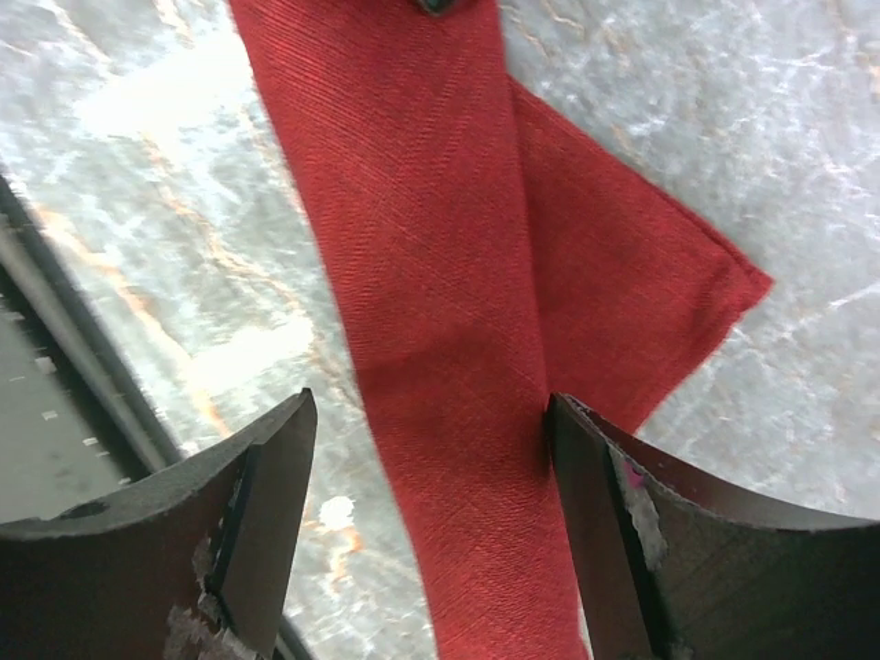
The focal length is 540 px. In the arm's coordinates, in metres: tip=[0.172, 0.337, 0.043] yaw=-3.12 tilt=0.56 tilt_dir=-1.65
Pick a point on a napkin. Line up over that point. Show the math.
Napkin: at (428, 275)
Spot straight below the gripper: (428, 389)
Offset right in the image: about 0.000 m
Offset up in the image: about 0.033 m
Image right, in the arm's axes = (cos(yaw), sin(yaw)) = (cos(-3.12), sin(-3.12)) = (-1.000, -0.022)
Image up, in the arm's axes = (-sin(yaw), cos(yaw)) = (0.022, -1.000)
Move = offset right * image right + offset up * image up = 0.000 * (-1.000, -0.022) + 0.033 * (0.022, -1.000) = (0.001, -0.033) m
New position = tip + move = (0.172, 0.337) + (0.001, -0.033) = (0.173, 0.304) m
Distance to move = sqrt(0.001^2 + (-0.033)^2) = 0.033 m
Lined up before the move (within 0.02 m)? 0.033 >= 0.02, so no
